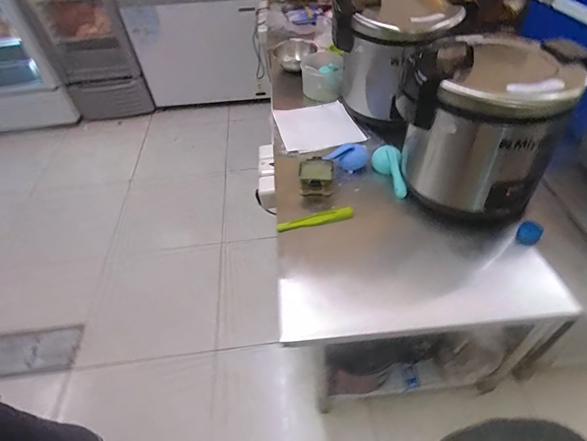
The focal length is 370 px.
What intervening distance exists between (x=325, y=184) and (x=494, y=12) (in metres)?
1.214

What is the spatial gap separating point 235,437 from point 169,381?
388mm

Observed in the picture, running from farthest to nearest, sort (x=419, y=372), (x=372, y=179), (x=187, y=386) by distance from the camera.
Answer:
1. (x=187, y=386)
2. (x=419, y=372)
3. (x=372, y=179)

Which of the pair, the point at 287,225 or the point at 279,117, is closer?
the point at 287,225

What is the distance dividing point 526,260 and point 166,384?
1.523 metres

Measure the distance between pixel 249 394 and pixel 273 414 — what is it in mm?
135

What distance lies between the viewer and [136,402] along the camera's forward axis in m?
1.662

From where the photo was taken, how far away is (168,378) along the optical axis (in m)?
1.691

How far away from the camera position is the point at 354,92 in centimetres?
143.1

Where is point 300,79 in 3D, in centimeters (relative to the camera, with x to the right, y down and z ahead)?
(3.4, -62.7, 164.7)

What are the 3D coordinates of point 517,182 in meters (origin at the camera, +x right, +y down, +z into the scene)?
(0.577, -0.098, 0.922)

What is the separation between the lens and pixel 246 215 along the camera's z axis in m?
2.272

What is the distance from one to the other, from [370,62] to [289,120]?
1.177 ft

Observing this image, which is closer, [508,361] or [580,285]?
[580,285]

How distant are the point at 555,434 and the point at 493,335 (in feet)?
2.277

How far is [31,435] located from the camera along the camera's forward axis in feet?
0.926

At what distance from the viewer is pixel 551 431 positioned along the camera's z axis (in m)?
0.490

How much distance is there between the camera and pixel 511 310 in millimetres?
973

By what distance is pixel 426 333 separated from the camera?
81.4 centimetres

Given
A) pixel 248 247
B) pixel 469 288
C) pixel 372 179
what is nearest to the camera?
pixel 469 288

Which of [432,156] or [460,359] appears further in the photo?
[460,359]

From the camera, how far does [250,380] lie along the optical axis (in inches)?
63.93

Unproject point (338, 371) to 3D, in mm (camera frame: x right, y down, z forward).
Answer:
(151, 494, 1210)
